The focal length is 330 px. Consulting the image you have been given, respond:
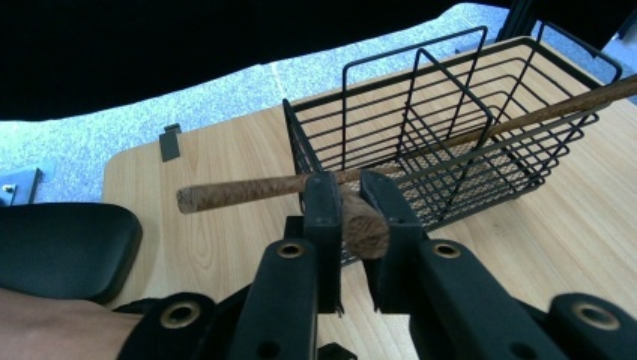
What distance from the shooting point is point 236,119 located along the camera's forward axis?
406 millimetres

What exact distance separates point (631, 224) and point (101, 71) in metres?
1.257

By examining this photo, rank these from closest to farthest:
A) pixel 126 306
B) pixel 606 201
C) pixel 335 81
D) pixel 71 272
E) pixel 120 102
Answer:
pixel 126 306, pixel 71 272, pixel 606 201, pixel 120 102, pixel 335 81

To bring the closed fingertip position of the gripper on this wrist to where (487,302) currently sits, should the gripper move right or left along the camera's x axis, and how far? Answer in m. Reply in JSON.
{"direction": "right", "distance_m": 0.020}

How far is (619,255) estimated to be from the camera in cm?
27.5

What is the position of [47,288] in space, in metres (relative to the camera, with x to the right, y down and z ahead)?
(-0.223, 0.090, 0.267)

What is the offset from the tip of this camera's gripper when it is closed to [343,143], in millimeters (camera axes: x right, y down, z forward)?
(12, -36, 153)

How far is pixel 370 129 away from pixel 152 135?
1184mm

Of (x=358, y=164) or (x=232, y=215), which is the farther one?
(x=358, y=164)

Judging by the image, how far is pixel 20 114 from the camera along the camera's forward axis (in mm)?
1069

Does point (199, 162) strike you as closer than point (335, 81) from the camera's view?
Yes

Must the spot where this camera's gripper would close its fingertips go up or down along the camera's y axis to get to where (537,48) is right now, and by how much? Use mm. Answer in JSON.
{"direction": "up", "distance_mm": 106}

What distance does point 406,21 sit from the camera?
129.2cm

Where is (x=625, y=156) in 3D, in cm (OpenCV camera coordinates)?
(31.6, -2.3, 33.3)

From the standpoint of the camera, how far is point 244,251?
0.991 ft

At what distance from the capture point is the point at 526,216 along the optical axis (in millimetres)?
303

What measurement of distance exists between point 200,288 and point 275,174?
13.4 centimetres

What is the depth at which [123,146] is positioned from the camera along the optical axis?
128.8cm

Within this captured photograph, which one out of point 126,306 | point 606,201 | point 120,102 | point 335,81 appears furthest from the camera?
point 335,81

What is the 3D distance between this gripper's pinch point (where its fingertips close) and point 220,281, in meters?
0.216

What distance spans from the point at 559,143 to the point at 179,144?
0.380m

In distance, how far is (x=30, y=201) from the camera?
3.741 ft

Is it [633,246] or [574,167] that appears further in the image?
[574,167]

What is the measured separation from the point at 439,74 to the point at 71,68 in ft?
3.522

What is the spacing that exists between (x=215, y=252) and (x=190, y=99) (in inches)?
50.50

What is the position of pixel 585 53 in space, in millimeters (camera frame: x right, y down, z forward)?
(1178, -557, 1428)

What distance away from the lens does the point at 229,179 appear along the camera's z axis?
35.3cm
